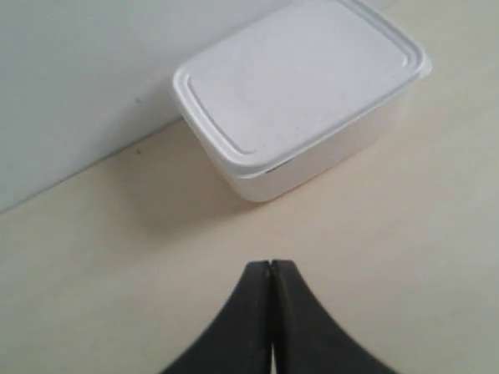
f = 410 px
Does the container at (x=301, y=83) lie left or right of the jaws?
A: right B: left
A
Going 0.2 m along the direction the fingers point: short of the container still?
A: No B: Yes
B
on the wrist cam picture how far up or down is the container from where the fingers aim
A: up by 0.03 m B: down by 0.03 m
A
